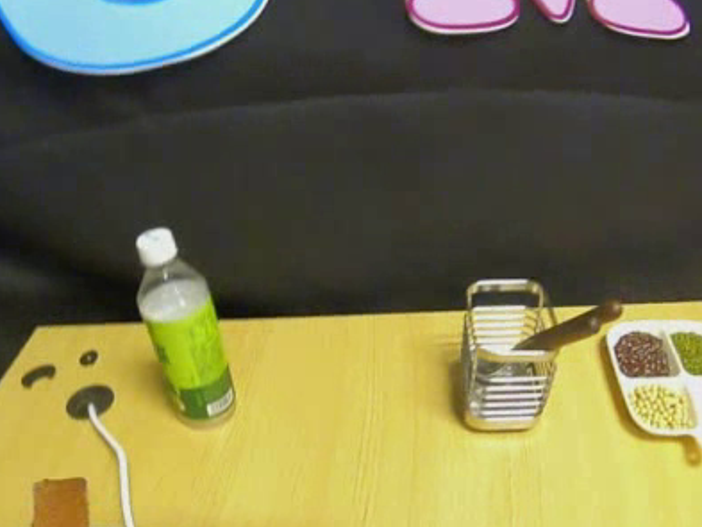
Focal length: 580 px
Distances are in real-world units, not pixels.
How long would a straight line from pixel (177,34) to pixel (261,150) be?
about 15.5 centimetres
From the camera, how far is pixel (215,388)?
about 50.2 centimetres
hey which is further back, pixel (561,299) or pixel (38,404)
pixel (561,299)
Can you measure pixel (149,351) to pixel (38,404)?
about 14.5 centimetres
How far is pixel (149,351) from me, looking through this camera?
about 62.6 centimetres
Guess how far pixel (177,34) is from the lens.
about 50.8 centimetres
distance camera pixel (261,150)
about 58.3 centimetres
